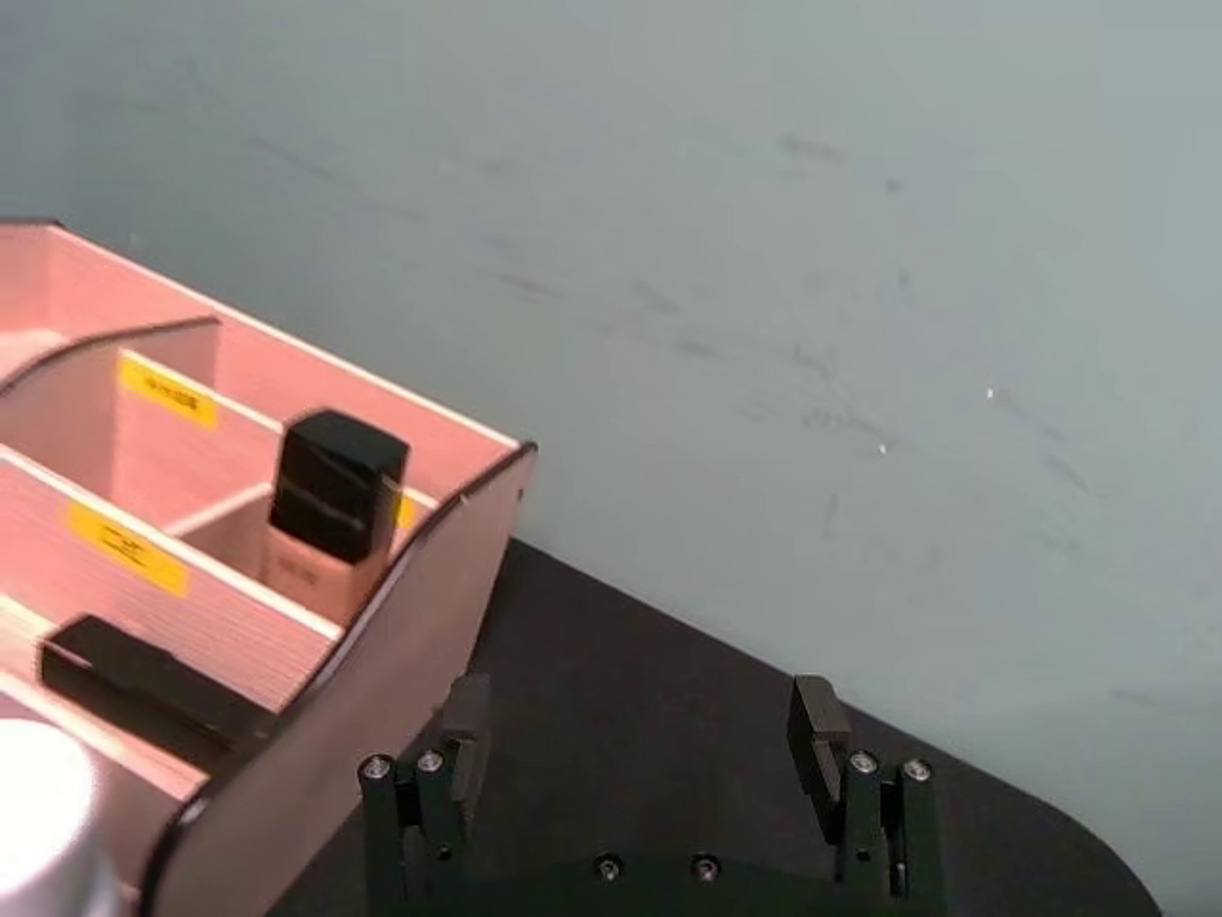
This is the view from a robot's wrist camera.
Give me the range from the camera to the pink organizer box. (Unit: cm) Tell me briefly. It's roughly 31.0 cm from the lens.
